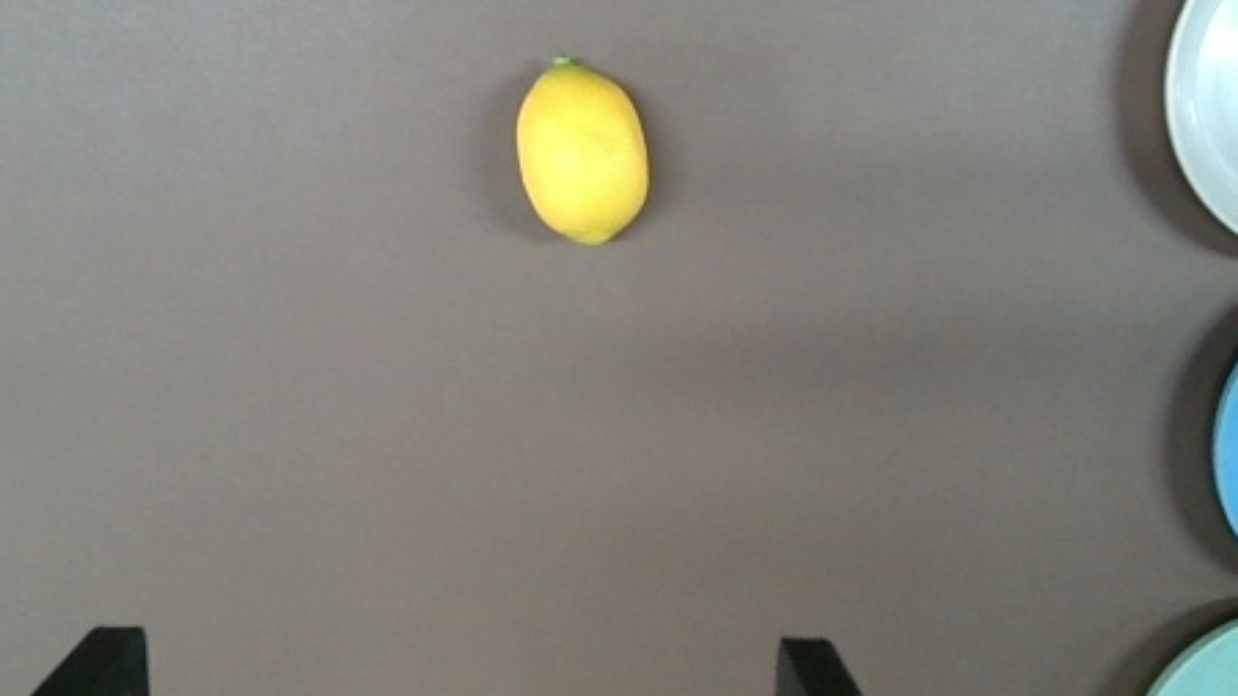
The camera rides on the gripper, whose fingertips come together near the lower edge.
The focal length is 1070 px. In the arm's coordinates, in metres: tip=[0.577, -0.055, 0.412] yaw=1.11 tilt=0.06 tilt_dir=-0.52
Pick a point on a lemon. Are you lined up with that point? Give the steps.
Lemon: pixel (581, 136)
Where the gripper would land: (515, 288)
Offset right in the image ~ 0.035 m
Offset up in the image ~ 0.081 m
Image right, in the arm's axes = (cos(yaw), sin(yaw)) = (cos(1.11), sin(1.11)) = (0.445, 0.896)
Image up, in the arm's axes = (-sin(yaw), cos(yaw)) = (-0.896, 0.445)
Move = offset right * image right + offset up * image up = 0.035 * (0.445, 0.896) + 0.081 * (-0.896, 0.445) = (-0.057, 0.067) m
Target = tip + move = (0.577, -0.055) + (-0.057, 0.067) = (0.520, 0.012) m
Length of the move = sqrt((-0.057)**2 + 0.067**2) = 0.088 m
Lined up (within 0.02 m)? 0.088 >= 0.02, so no
